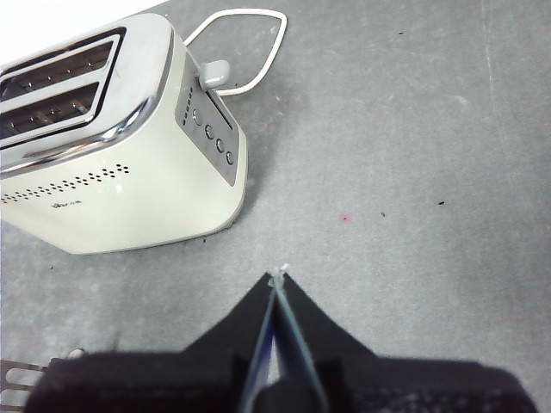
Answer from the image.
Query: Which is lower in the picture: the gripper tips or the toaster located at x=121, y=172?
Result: the gripper tips
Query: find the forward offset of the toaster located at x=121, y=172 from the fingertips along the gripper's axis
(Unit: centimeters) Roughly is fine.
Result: 19
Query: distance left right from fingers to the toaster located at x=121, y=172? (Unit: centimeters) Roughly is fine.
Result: left by 13
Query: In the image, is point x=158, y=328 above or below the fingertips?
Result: below
